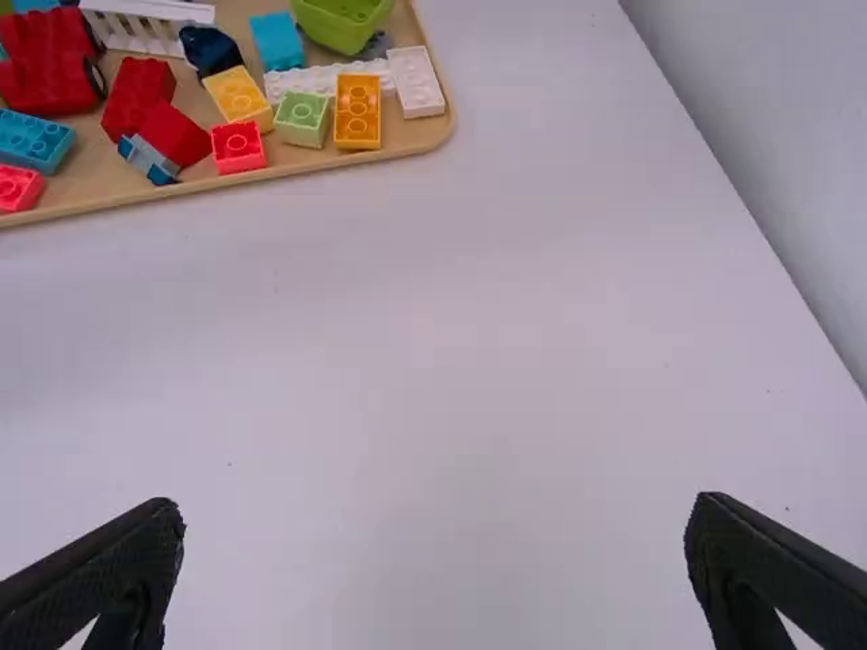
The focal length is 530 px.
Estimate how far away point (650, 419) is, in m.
0.32
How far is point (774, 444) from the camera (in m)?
0.32
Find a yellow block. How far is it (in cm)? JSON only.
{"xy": [233, 88], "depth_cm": 37.6}
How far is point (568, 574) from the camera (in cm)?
28.5
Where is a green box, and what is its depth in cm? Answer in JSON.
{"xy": [302, 121], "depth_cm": 37.2}
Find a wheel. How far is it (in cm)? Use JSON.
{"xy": [95, 75], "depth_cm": 38.3}
